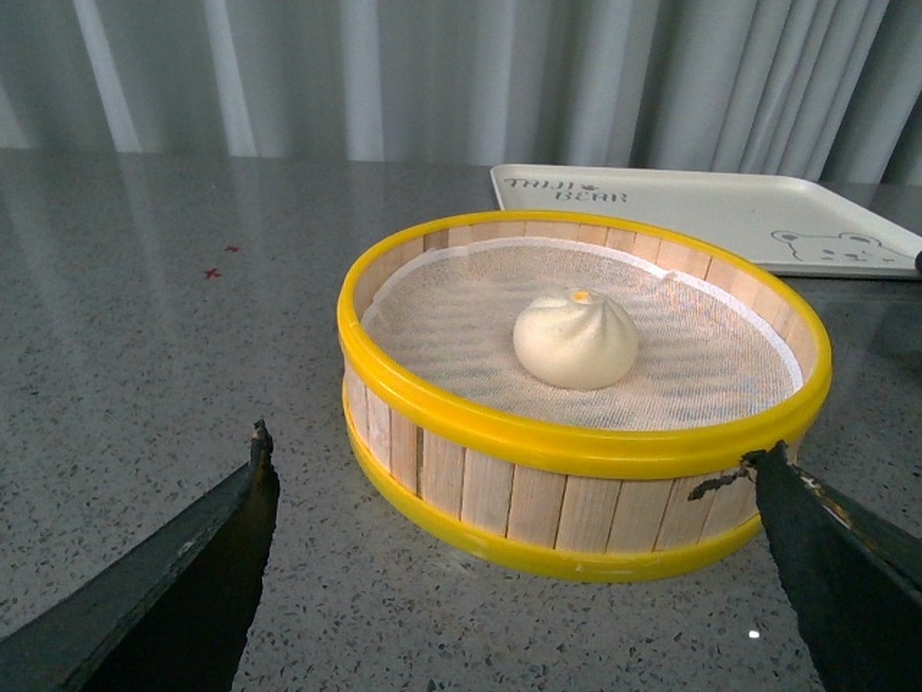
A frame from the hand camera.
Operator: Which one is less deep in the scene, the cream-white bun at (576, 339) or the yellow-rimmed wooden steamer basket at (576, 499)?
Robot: Should be the yellow-rimmed wooden steamer basket.
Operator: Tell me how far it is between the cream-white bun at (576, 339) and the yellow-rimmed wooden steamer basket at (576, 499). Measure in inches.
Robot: Around 3.4 inches.
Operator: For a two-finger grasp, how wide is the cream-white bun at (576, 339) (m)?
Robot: About 0.058 meters.
